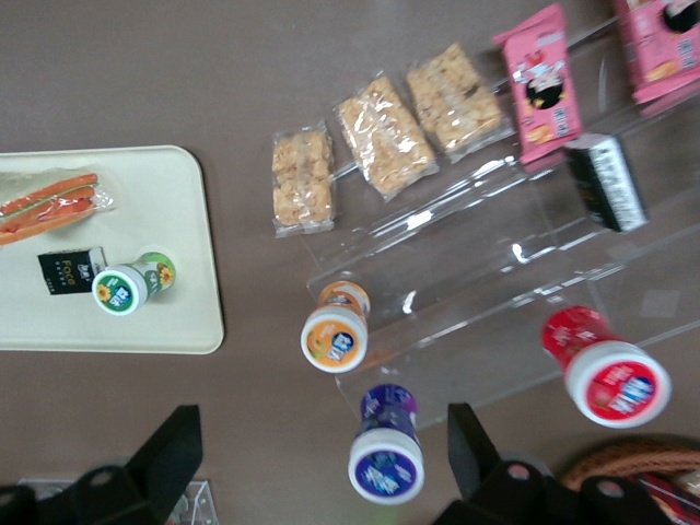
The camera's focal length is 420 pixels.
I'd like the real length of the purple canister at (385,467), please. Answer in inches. about 3.7 inches
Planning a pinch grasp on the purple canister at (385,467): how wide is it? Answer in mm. about 49 millimetres
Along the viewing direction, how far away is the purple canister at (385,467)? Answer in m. about 0.304 metres
